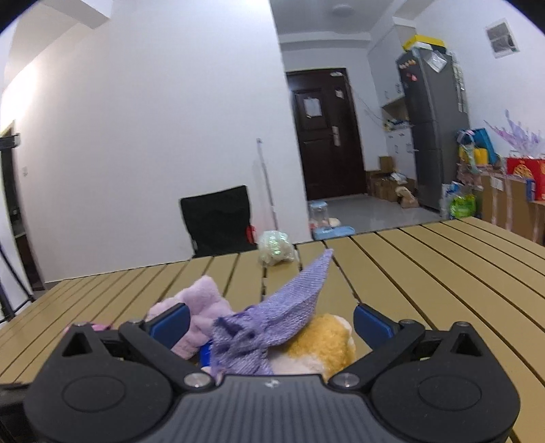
How far away does pixel (429,121) sit from the point where this was shot?
A. 199 centimetres
B. 410 centimetres
A
How far away does pixel (209,104) sit from the point where this was shot?
A. 149 centimetres
B. 44 centimetres
C. 274 centimetres
D. 81 centimetres
A
How far away does pixel (326,147) sit from the point where this was shot?
A. 374 centimetres
B. 173 centimetres
A
How far away does pixel (361,159) sit from the point where this was shot?
A. 378 centimetres
B. 182 centimetres
C. 1630 centimetres
D. 784 centimetres
A
How far away does pixel (224,119) sit from the point where this was shot?
A. 153 centimetres
B. 224 centimetres
C. 326 centimetres
D. 476 centimetres
A
